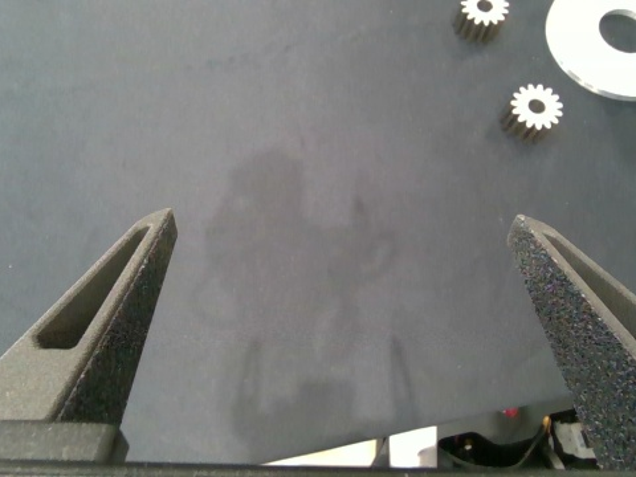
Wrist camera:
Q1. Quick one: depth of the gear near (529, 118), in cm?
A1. 35.1 centimetres from the camera.

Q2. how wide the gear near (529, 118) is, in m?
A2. The gear near (529, 118): about 0.043 metres.

